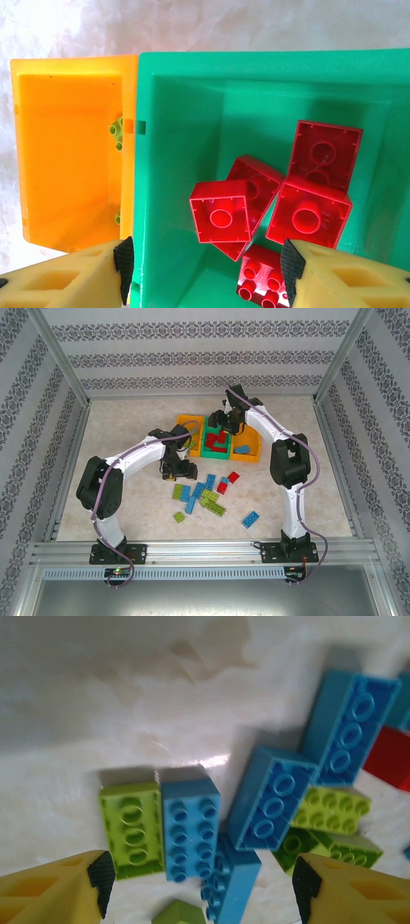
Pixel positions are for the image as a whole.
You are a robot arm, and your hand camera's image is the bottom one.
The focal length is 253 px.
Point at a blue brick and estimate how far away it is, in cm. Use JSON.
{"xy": [189, 831], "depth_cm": 14.6}
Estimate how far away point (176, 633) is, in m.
0.114
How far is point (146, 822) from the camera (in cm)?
14.8
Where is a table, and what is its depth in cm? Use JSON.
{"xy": [97, 693], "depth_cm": 11.7}
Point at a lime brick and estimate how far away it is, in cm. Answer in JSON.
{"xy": [131, 827], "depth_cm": 14.4}
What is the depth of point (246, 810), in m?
0.150
